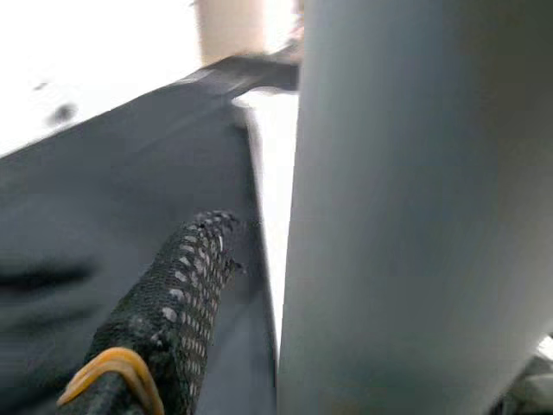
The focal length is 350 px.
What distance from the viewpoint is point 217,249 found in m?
0.081

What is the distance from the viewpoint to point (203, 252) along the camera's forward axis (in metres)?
0.076

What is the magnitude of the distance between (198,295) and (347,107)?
4.6 cm

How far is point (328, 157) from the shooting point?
1.80 inches

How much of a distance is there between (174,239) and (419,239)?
54 millimetres

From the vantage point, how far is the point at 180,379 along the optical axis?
60 mm

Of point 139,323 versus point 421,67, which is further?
point 139,323

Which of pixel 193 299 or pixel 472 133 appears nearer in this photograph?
pixel 472 133

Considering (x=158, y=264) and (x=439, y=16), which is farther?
(x=158, y=264)

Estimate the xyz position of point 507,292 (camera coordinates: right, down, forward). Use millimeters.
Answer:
(30, 11, 45)

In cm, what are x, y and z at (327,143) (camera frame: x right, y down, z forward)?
(0.6, -0.8, 4.5)

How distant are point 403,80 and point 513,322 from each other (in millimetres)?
36

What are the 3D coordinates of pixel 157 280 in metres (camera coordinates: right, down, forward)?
(-0.022, 0.014, 0.065)

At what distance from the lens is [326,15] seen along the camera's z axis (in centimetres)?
3.7

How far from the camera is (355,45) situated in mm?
36

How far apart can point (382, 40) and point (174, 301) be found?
0.052 metres

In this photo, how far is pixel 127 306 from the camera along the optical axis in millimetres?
62

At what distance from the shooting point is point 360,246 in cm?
4.7

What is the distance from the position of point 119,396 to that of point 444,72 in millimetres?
61

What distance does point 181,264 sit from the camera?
6.9cm
